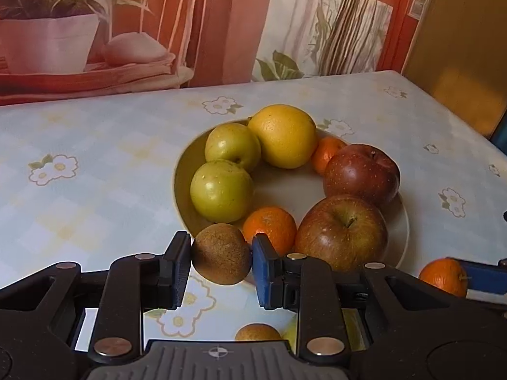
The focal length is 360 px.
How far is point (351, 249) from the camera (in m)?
0.201
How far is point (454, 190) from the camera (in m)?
0.347
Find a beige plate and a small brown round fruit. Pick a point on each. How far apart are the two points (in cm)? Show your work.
Beige plate: at (297, 189), depth ≈ 30.8 cm
Small brown round fruit: at (221, 261), depth ≈ 14.6 cm
Gap in the image plane ≈ 6.8 cm
Depth gap = 30.8 - 14.6 = 16.2 cm
Total distance = √(gap in the image plane² + depth gap²) = √(6.8² + 16.2²) = 17.6 cm
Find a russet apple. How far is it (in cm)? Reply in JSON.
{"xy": [364, 171], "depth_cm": 25.2}
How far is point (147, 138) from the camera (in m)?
0.342
